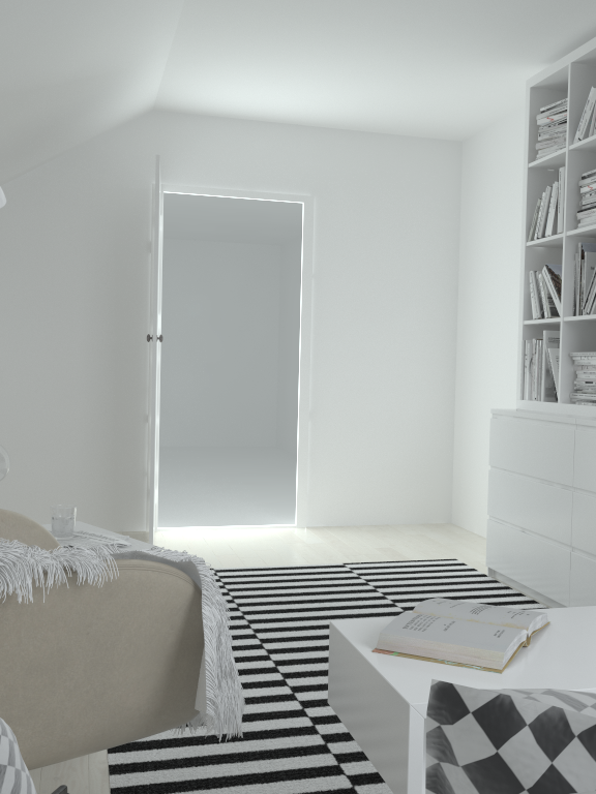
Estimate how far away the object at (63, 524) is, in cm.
242.8
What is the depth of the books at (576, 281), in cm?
408.1
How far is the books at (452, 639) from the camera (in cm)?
169.2
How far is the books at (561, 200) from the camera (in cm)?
412.3
